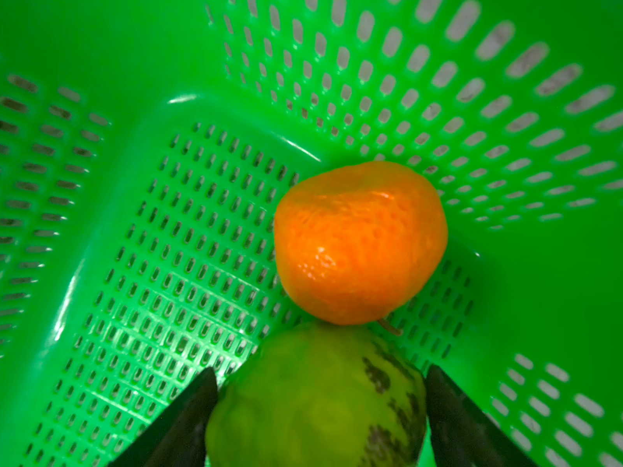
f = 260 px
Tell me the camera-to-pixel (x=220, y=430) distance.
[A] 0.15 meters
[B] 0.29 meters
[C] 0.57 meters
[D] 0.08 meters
D
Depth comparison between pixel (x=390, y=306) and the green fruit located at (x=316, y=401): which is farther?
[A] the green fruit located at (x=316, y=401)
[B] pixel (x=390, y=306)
B
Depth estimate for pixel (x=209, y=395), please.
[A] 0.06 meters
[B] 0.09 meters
B
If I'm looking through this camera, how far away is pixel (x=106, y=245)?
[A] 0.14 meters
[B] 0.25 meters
A
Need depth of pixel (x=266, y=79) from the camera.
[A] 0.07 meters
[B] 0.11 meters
B
